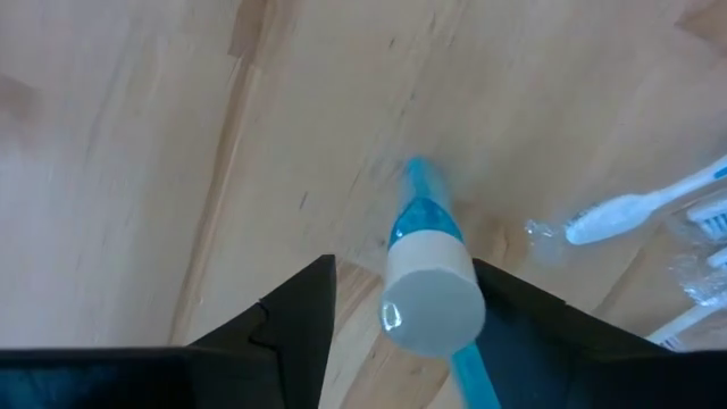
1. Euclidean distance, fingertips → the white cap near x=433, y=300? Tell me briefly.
The white cap near x=433, y=300 is located 3.4 cm from the end effector's fingertips.
